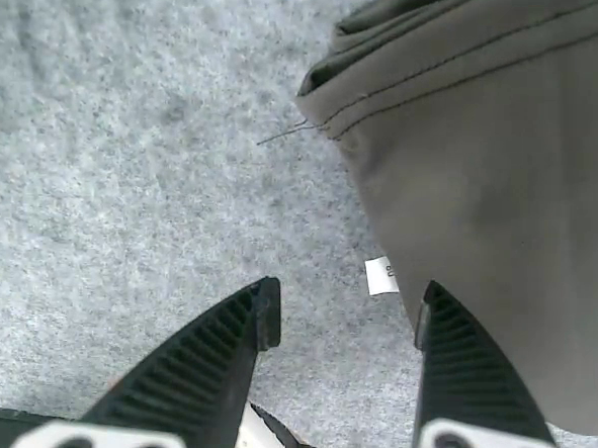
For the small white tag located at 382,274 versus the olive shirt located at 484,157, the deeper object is the small white tag.
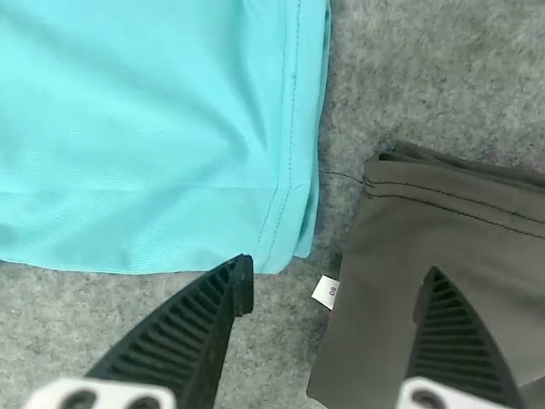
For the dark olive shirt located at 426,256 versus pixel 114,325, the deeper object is pixel 114,325.
